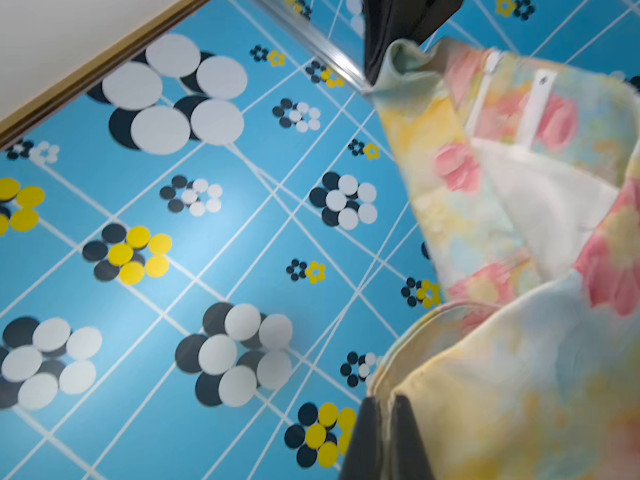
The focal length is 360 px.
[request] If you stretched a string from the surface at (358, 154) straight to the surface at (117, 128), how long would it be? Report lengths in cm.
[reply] approx 43.5 centimetres
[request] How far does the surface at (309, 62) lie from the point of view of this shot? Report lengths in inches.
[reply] About 30.8 inches from the camera.
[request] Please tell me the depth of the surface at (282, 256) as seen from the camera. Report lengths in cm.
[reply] Roughly 67.3 centimetres from the viewpoint.
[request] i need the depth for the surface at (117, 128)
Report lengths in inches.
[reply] The surface at (117, 128) sits about 26.1 inches away.
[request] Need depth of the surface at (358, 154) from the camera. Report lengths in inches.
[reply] Close to 29.7 inches.
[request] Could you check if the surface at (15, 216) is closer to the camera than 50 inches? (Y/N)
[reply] Y
